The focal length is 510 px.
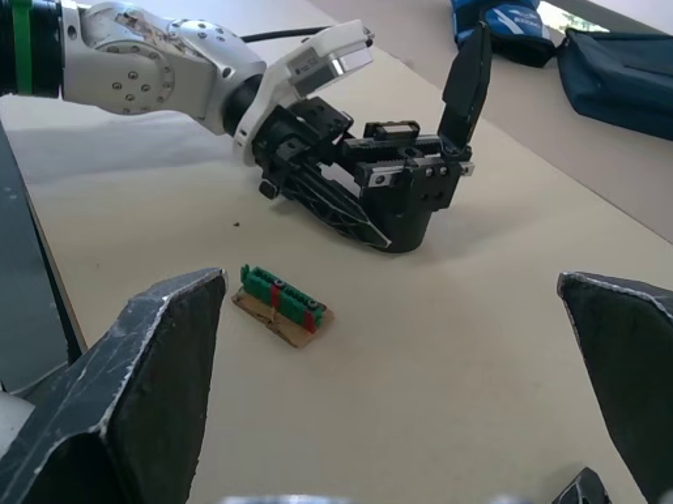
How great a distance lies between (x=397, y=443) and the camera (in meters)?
0.226

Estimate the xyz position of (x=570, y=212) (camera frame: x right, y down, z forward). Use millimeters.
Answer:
(185, -31, 394)

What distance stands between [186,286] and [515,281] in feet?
0.889

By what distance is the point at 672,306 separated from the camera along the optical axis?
0.072 meters

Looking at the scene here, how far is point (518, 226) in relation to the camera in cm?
36.7

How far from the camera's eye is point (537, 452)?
0.231 m

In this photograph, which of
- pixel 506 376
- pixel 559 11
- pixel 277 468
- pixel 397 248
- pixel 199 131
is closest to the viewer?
pixel 277 468

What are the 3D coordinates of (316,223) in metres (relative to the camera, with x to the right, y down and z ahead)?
(-0.012, -0.018, 0.333)

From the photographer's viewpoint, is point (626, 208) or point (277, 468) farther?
point (626, 208)

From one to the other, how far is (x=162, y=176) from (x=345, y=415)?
0.674ft

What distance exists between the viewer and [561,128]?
0.512 meters

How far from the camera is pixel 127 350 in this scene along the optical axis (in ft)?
0.223

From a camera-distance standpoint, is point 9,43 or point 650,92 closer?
point 9,43

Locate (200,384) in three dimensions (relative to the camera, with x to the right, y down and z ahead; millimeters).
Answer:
(-22, 22, 87)

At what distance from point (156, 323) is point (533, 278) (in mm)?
294

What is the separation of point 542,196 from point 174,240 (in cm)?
28.2

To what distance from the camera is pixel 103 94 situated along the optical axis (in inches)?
12.26

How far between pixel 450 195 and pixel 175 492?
258 millimetres

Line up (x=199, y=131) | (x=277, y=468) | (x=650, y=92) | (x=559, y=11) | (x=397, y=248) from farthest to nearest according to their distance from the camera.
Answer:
(x=559, y=11), (x=650, y=92), (x=199, y=131), (x=397, y=248), (x=277, y=468)

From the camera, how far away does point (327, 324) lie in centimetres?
27.1

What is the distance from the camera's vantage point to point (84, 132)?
0.372 metres

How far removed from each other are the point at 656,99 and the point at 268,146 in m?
0.446

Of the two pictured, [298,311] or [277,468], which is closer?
[277,468]
